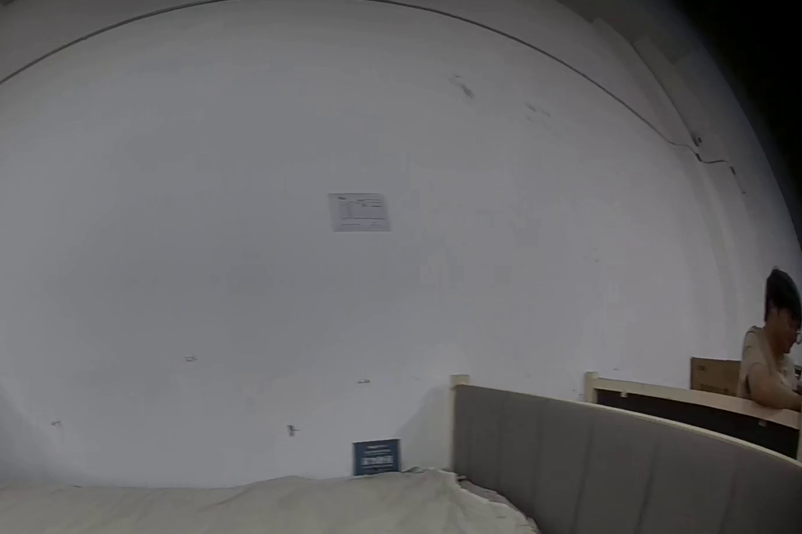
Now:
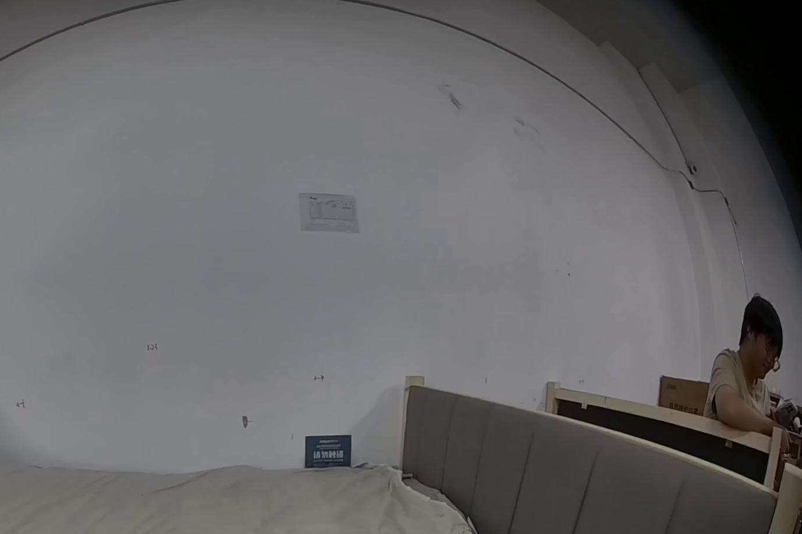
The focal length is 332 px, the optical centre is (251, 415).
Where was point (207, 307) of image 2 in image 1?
[245, 315]
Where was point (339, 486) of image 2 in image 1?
[394, 493]
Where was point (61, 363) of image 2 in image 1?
[97, 380]
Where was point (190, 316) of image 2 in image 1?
[229, 326]
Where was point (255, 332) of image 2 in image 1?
[296, 339]
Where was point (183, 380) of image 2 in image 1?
[225, 392]
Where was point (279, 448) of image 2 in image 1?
[326, 456]
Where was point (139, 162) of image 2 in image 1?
[163, 172]
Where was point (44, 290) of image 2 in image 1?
[75, 307]
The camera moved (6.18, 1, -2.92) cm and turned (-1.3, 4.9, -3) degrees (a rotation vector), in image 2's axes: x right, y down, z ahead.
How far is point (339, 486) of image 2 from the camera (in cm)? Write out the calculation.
Match in image 1: (394, 493)
Lens distortion: too large to triangulate
Estimated depth ≈ 97.4 cm
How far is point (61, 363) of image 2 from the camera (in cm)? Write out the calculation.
Match in image 1: (97, 380)
Lens distortion: too large to triangulate
Estimated depth ≈ 120.0 cm
